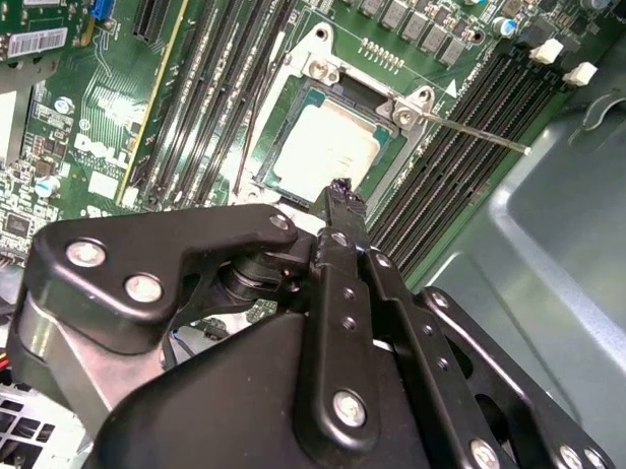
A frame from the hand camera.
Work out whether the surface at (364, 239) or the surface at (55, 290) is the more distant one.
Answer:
surface at (364, 239)
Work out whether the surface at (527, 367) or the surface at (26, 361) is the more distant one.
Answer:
surface at (527, 367)
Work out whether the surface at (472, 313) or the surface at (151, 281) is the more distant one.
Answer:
surface at (472, 313)
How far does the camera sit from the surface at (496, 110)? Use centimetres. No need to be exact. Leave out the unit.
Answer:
19
